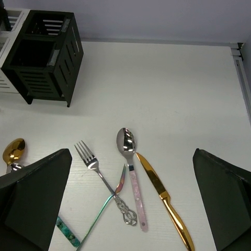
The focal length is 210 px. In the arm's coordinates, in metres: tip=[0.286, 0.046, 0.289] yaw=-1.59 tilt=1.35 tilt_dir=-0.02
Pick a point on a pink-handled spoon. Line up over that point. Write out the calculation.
Pink-handled spoon: at (131, 172)
Spot straight below the gripper: (130, 205)
Offset right in the picture ≈ 0.002 m
Offset up in the picture ≈ 0.064 m
Picture right, in the arm's axes = (cos(yaw), sin(yaw)) = (cos(-1.59), sin(-1.59)) = (-0.019, -1.000)
Picture up, in the arm's axes = (-sin(yaw), cos(yaw)) = (1.000, -0.019)
Move = offset right × picture right + offset up × picture up = 0.002 × (-0.019, -1.000) + 0.064 × (1.000, -0.019) = (0.064, -0.003) m
Goal = tip + move = (0.286, 0.046) + (0.064, -0.003) = (0.350, 0.043) m
Distance to move = √(0.064² + (-0.003)²) = 0.064 m
Already lined up (within 0.02 m)? 0.064 ≥ 0.02, so no
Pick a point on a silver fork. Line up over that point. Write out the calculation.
Silver fork: at (102, 180)
Spot straight below the gripper: (130, 205)
Offset right in the picture ≈ -0.060 m
Offset up in the picture ≈ 0.049 m
Picture right, in the arm's axes = (cos(yaw), sin(yaw)) = (cos(-1.59), sin(-1.59)) = (-0.019, -1.000)
Picture up, in the arm's axes = (-sin(yaw), cos(yaw)) = (1.000, -0.019)
Move = offset right × picture right + offset up × picture up = -0.060 × (-0.019, -1.000) + 0.049 × (1.000, -0.019) = (0.050, 0.059) m
Goal = tip + move = (0.286, 0.046) + (0.050, 0.059) = (0.336, 0.105) m
Distance to move = √(0.050² + 0.059²) = 0.077 m
Already lined up (within 0.02 m)? 0.077 ≥ 0.02, so no
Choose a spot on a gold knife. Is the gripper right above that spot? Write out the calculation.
Gold knife: at (165, 201)
Spot straight below the gripper: (130, 205)
Offset right in the picture ≈ 0.070 m
Offset up in the picture ≈ 0.008 m
Picture right, in the arm's axes = (cos(yaw), sin(yaw)) = (cos(-1.59), sin(-1.59)) = (-0.019, -1.000)
Picture up, in the arm's axes = (-sin(yaw), cos(yaw)) = (1.000, -0.019)
Move = offset right × picture right + offset up × picture up = 0.070 × (-0.019, -1.000) + 0.008 × (1.000, -0.019) = (0.007, -0.070) m
Goal = tip + move = (0.286, 0.046) + (0.007, -0.070) = (0.293, -0.024) m
Distance to move = √(0.007² + (-0.070)²) = 0.070 m
Lined up (within 0.02 m)? 0.070 ≥ 0.02, so no
